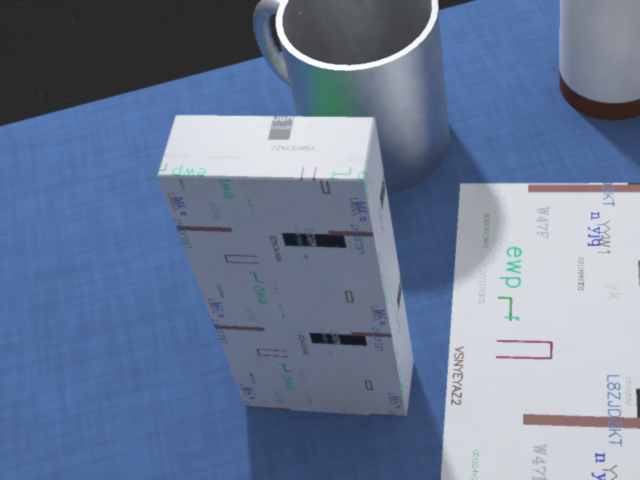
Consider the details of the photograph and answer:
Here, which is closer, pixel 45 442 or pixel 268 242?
pixel 268 242

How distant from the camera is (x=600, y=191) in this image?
691mm

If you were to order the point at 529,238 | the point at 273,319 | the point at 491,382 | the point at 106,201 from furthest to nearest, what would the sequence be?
the point at 106,201 > the point at 529,238 > the point at 491,382 > the point at 273,319

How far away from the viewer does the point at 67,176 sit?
0.760 metres

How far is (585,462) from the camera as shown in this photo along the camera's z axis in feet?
1.938

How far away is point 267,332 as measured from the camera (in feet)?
1.884

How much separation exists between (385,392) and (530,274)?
11.7 cm

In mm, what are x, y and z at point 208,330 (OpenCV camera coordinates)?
(-62, 50, 672)

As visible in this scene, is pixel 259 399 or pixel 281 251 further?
pixel 259 399

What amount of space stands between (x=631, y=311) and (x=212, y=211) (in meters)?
0.254

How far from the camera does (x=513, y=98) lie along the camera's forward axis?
74.6cm

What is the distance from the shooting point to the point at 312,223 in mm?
501

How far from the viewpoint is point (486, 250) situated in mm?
678

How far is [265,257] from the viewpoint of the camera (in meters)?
0.525

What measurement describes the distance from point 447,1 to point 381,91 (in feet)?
4.367

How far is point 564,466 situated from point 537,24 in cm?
31.5

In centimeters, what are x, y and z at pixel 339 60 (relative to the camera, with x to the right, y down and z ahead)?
(1.2, -10.9, 73.8)

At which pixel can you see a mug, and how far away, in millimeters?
(369, 88), 643 millimeters
